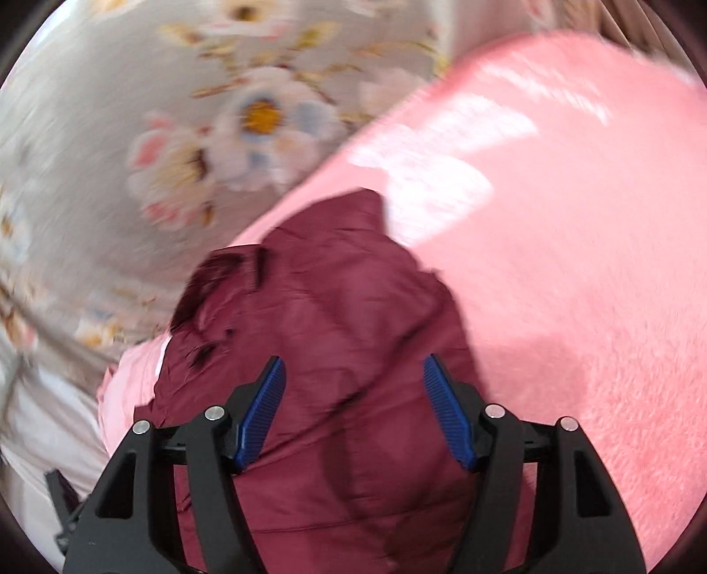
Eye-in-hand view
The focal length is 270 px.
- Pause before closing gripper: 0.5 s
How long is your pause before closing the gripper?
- 0.5 s
- Distance, the pink blanket at (574, 265) to the jacket at (336, 318)?
- 172 mm
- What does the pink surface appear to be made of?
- It seems to be made of a soft, fuzzy plush fabric.
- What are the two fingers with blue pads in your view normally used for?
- They are used for gripping and holding objects.
- By what amount is pixel (393, 205) deeper than pixel (334, 291)?
- 46 mm
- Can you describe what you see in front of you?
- A dark red garment lies on a fuzzy pink blanket with some white patches. Behind it is a greyish fabric printed with flowers, and my two black gripper fingers with blue pads reach in from the bottom.
- In terms of distance from the camera, by what margin does pixel (327, 131) exceed the jacket at (336, 318)?
- 205 mm
